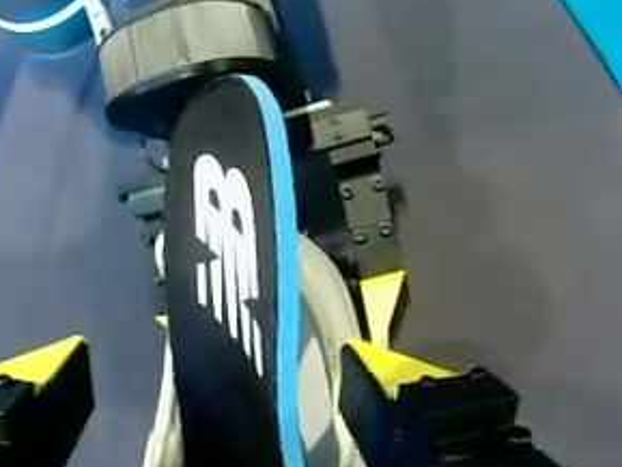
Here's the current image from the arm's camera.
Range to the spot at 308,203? Around 20.6 centimetres
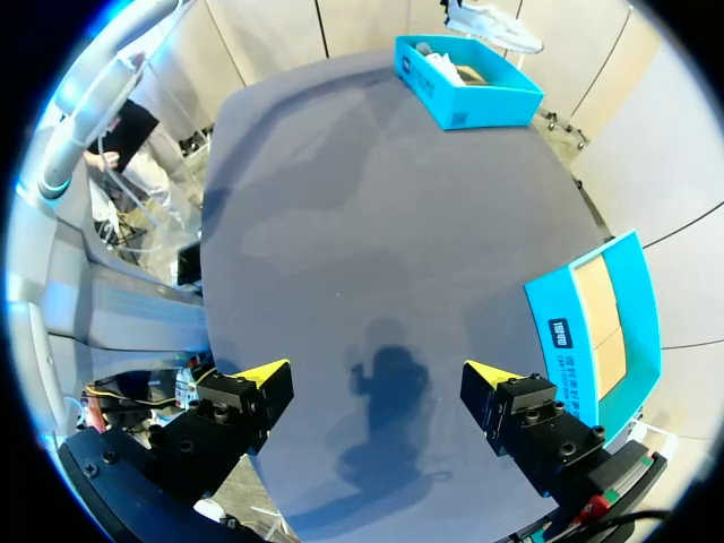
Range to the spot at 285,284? Around 42.3 centimetres
